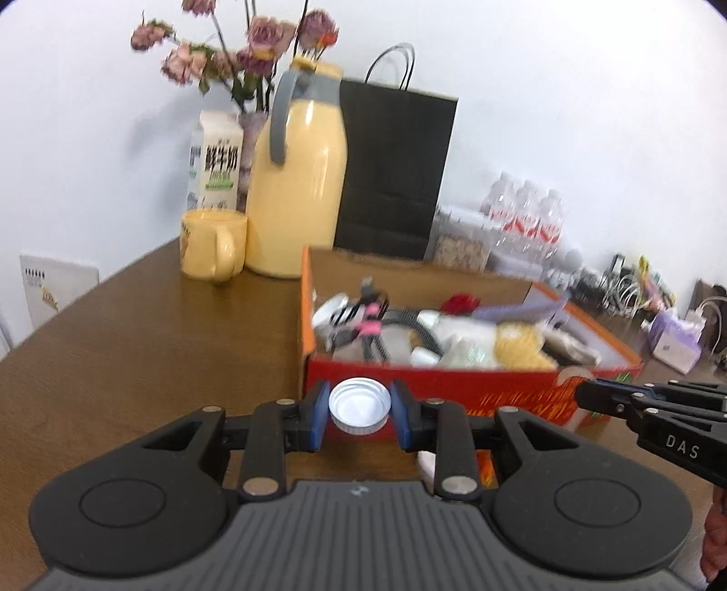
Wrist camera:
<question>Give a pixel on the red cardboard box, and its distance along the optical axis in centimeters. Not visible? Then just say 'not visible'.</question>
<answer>[454, 391], 20.7 cm</answer>
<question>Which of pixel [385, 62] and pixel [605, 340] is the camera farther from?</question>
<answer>pixel [385, 62]</answer>
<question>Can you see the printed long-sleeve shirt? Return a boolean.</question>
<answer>false</answer>
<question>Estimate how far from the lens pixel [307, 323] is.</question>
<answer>21.6 cm</answer>
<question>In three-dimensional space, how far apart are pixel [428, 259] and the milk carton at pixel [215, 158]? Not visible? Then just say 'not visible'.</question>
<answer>42.8 cm</answer>
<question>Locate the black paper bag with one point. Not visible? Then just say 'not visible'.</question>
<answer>[395, 167]</answer>
